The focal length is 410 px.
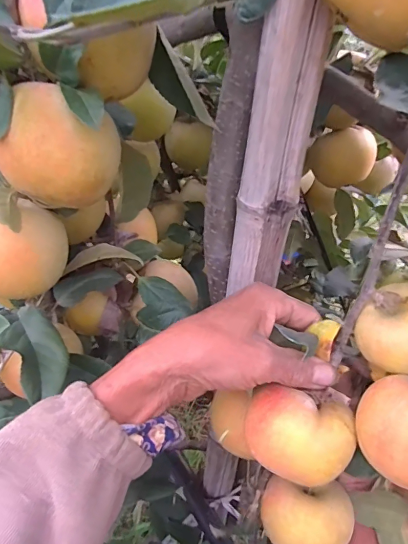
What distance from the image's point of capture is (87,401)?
9.11 inches

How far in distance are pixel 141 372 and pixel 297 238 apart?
70.2 centimetres

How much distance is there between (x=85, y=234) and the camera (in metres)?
0.355

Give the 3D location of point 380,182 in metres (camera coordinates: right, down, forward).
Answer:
(0.281, -0.141, 0.672)

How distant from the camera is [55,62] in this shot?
0.228 meters

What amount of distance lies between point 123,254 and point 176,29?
0.179 meters

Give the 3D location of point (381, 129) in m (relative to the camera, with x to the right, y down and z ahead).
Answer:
(0.118, -0.094, 0.284)

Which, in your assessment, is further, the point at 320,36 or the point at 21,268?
the point at 21,268

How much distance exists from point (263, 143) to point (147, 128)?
0.170 meters

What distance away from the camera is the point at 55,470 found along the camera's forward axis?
213mm

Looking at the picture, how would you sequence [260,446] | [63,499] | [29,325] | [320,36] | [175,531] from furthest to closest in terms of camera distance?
[175,531] > [29,325] > [260,446] > [320,36] > [63,499]

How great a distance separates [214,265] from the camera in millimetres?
366

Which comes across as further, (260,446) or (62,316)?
(62,316)

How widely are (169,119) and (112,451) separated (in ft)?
0.998

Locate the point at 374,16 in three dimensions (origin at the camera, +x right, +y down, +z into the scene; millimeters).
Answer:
(69, -102, 175)

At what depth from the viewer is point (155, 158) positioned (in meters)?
0.488

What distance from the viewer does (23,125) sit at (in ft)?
0.732

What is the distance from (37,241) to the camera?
10.36 inches

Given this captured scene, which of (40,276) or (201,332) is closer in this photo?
(201,332)

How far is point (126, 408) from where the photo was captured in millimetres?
244

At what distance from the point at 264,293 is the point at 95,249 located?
5.10 inches

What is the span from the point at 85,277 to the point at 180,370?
0.140m

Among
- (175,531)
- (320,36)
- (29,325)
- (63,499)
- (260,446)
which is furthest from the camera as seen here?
(175,531)
